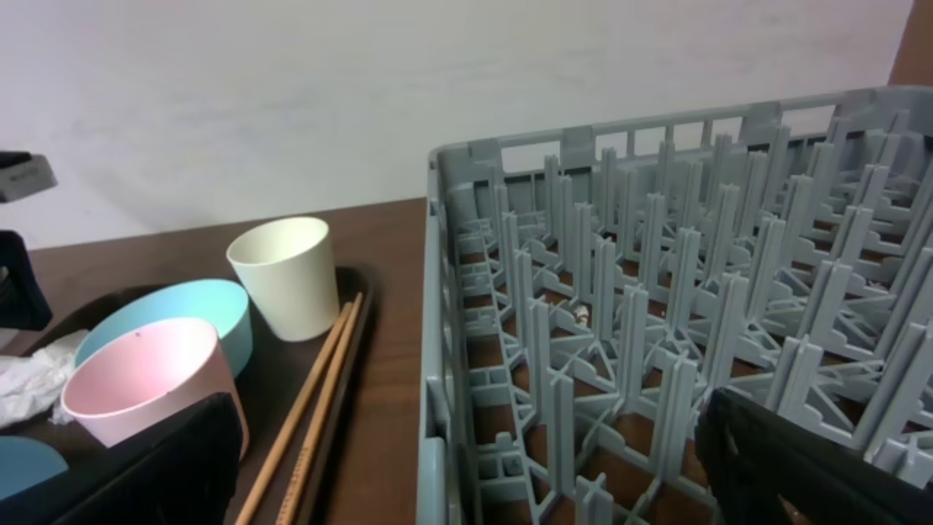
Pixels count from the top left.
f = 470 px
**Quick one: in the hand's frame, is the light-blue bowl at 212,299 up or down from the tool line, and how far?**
down 11.9 centimeters

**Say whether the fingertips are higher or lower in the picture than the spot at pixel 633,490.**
higher

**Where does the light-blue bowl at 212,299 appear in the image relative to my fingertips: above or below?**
above

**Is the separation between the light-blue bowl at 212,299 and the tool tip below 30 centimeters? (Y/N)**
N

